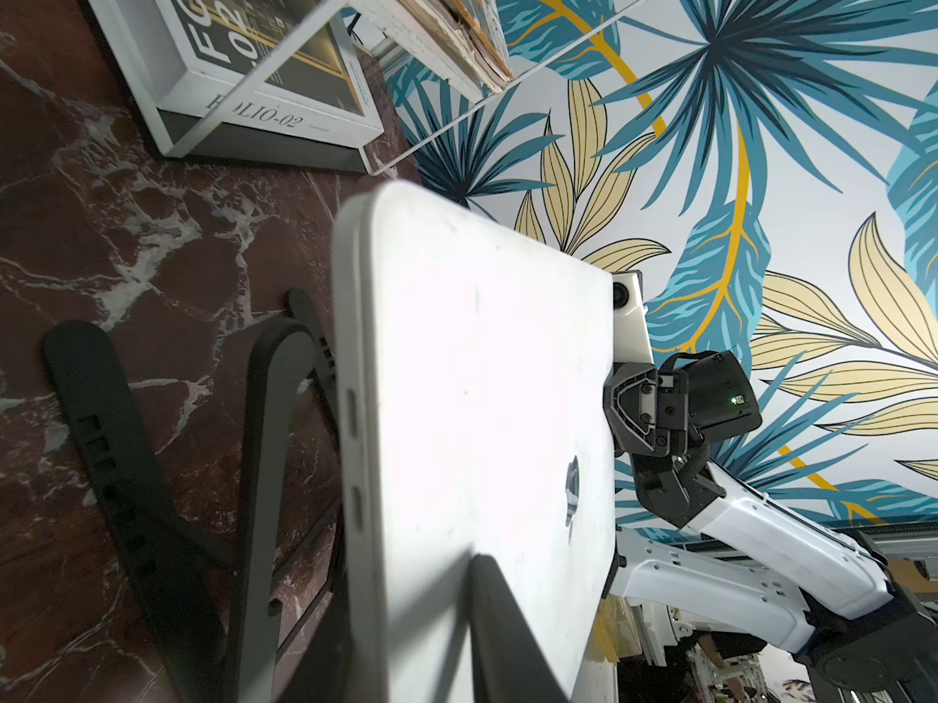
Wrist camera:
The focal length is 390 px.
Tell the distance of the fingers tips to the laptop seen at 472,318. Give it in mm. Answer in JSON.
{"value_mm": 59}
